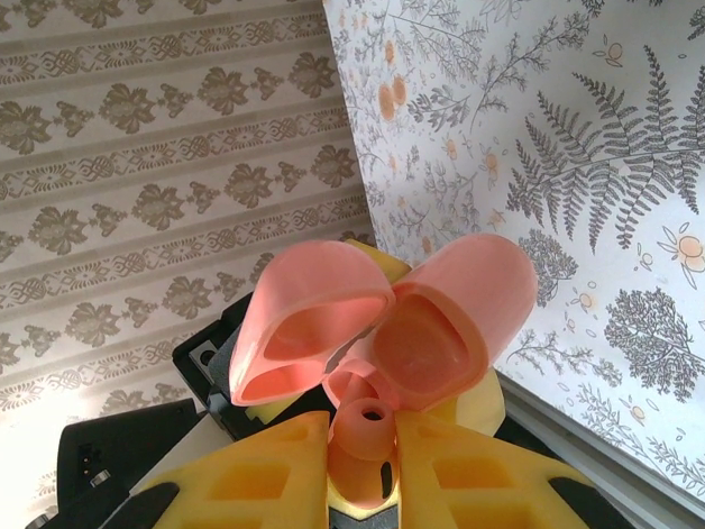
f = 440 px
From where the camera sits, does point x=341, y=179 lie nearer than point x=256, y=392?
no
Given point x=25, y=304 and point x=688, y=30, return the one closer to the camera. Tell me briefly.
Point x=688, y=30 is closer to the camera.
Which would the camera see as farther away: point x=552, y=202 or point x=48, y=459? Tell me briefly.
The farther one is point x=48, y=459.
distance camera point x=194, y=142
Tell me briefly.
I'd estimate 25.3 in.
